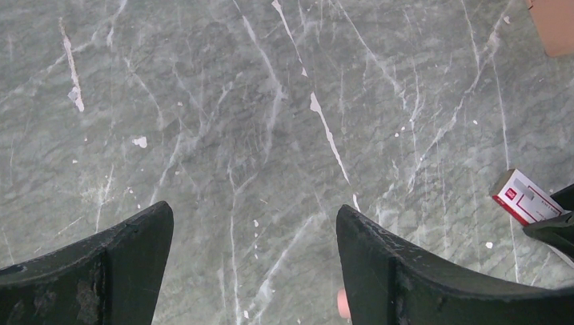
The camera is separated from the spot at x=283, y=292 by 31.9 cm.
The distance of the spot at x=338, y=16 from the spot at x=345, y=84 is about 8.1 cm.
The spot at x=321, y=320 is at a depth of 31.9 cm.
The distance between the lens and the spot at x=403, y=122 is 37.5 cm.
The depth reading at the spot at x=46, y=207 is 30.1 cm.
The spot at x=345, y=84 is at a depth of 37.4 cm.
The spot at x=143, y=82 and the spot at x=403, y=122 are 27.1 cm apart.
